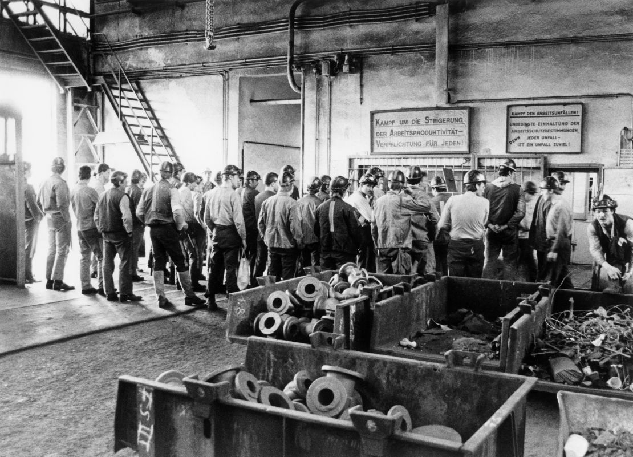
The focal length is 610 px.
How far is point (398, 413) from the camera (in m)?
3.04
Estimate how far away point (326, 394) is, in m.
3.16
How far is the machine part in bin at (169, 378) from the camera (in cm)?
312.9
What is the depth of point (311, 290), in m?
6.25
